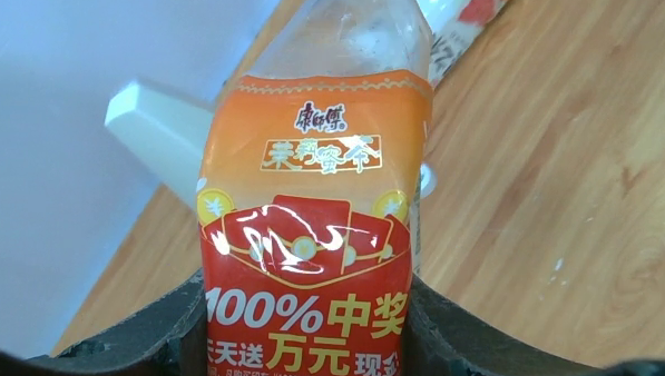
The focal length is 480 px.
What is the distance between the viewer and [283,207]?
93mm

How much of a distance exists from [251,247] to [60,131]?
579 millimetres

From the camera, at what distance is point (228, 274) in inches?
3.71

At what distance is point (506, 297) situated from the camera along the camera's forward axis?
1.146ft

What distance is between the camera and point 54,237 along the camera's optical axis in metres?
0.612

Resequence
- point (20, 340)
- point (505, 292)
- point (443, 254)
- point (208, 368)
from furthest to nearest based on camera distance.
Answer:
point (20, 340)
point (443, 254)
point (505, 292)
point (208, 368)

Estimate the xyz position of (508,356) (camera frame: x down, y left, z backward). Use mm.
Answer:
(25, -26, -71)

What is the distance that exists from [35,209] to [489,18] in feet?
1.846

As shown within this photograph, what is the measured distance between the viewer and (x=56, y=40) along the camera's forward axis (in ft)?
1.764

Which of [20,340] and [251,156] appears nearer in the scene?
[251,156]

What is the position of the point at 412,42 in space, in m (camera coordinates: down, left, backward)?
(-0.033, -0.018, -0.111)

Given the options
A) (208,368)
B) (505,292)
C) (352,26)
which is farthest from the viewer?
(505,292)

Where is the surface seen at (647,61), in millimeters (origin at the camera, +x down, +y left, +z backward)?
(-93, -232, -363)

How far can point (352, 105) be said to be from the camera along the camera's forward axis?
0.098 m

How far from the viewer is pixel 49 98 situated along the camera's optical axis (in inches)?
21.77

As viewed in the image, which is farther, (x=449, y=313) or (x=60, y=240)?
(x=60, y=240)

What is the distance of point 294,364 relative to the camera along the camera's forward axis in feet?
0.304

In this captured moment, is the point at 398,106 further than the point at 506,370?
Yes

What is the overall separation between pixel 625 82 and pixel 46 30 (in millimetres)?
572

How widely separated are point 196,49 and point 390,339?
627mm

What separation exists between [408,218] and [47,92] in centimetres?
58.3

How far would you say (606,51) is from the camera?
1.259 ft

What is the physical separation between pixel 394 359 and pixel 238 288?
3.4 centimetres
